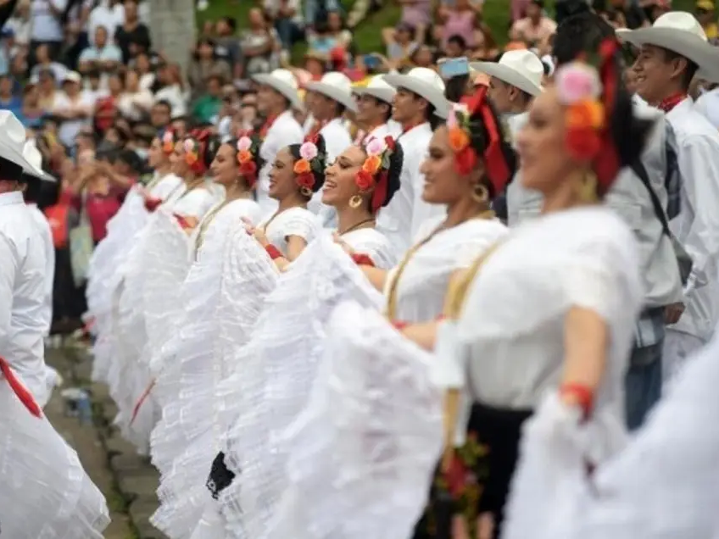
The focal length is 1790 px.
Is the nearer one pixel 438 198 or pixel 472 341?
pixel 472 341

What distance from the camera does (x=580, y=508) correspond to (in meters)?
4.30

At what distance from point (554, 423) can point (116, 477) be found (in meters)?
7.40

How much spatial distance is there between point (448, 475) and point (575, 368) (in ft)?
2.12

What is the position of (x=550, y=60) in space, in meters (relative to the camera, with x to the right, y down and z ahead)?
(1.03, -1.13, 9.70)

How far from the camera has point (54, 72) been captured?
2308 centimetres

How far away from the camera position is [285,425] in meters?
7.01

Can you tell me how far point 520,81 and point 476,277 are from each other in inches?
149

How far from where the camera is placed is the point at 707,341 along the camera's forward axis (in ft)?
23.2

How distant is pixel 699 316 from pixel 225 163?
3850 millimetres

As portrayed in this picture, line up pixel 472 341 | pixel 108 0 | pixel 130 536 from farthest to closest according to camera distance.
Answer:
pixel 108 0 → pixel 130 536 → pixel 472 341

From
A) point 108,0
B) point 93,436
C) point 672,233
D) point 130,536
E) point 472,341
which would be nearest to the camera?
point 472,341

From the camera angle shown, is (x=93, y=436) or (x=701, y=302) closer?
(x=701, y=302)

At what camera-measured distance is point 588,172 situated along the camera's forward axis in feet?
15.3

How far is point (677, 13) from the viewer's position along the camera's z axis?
7.79 meters

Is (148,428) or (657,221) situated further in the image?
(148,428)

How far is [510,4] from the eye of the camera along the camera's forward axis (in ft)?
75.8

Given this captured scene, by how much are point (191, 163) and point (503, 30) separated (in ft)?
43.6

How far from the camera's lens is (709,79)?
7532 mm

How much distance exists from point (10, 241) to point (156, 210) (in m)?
3.67

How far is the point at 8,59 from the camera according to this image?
24.6 metres

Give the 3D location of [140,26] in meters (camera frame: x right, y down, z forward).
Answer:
(-2.92, -3.23, 23.84)

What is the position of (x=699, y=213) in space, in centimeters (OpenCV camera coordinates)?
(132, -21, 695)
